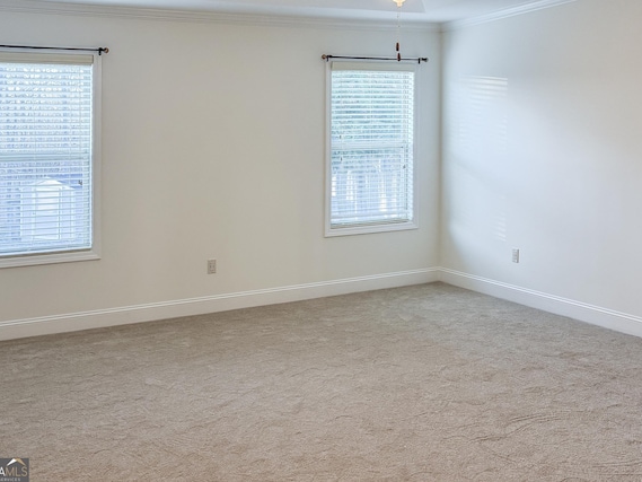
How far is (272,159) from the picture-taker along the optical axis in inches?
232

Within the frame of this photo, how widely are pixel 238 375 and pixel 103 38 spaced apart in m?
2.74

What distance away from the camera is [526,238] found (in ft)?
19.1

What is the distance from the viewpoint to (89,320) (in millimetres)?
5231

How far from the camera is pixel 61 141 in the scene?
504 centimetres

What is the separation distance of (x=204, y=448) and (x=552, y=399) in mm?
1922

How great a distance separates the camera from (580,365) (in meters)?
4.36

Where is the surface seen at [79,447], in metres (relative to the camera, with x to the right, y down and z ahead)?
(-1.13, 0.96, 3.19)

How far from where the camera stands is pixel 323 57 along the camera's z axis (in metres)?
5.98

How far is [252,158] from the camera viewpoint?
578 cm

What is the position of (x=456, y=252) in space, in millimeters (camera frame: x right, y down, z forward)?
(1314, 110, 6654)

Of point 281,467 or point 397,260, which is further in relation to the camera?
point 397,260

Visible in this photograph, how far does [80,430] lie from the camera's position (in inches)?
133

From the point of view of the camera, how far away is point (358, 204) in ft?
21.0

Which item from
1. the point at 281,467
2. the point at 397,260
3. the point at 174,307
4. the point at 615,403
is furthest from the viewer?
the point at 397,260

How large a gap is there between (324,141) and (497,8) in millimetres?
1825

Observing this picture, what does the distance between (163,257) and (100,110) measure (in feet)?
4.05

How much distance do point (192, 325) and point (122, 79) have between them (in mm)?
1956

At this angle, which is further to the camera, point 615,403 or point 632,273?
point 632,273

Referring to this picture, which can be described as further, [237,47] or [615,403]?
[237,47]

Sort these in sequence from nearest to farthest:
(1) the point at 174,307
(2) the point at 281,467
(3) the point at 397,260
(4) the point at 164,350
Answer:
(2) the point at 281,467, (4) the point at 164,350, (1) the point at 174,307, (3) the point at 397,260

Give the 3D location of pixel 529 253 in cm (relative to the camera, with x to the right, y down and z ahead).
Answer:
(177, 11, 582)

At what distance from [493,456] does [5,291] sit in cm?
360
